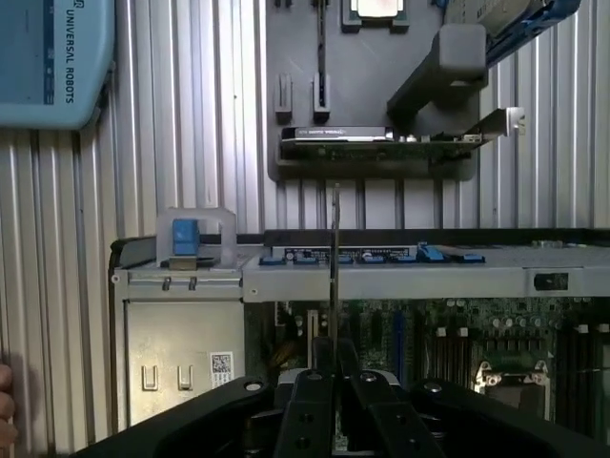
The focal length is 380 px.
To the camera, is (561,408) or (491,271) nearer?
(491,271)

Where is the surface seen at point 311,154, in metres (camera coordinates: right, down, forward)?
(0.006, -0.069, 0.326)

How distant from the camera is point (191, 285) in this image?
0.681 feet

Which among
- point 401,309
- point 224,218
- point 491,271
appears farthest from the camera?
point 401,309

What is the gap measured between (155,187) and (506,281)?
315mm

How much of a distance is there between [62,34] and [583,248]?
0.49 metres

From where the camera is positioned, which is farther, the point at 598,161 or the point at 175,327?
the point at 598,161

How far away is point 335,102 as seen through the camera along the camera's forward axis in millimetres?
363

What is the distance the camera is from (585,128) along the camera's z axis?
0.38m

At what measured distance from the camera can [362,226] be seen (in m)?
0.38

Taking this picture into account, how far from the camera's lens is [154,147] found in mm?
369

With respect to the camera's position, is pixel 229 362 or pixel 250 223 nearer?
pixel 229 362

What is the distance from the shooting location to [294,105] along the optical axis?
1.187 feet

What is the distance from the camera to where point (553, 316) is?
36.6 cm

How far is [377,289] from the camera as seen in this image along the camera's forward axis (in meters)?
0.21

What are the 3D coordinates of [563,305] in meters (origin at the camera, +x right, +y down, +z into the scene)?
(0.256, 0.071, 0.365)

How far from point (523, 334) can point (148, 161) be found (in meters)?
0.41

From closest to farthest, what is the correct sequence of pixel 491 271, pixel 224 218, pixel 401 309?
1. pixel 491 271
2. pixel 224 218
3. pixel 401 309

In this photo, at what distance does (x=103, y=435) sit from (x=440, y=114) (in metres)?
0.47

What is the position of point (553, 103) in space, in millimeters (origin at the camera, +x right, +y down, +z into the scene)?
(256, -133, 381)

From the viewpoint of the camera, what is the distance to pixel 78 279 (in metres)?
0.37

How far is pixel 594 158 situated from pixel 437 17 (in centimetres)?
21.7

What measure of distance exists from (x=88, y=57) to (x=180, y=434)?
0.35 metres
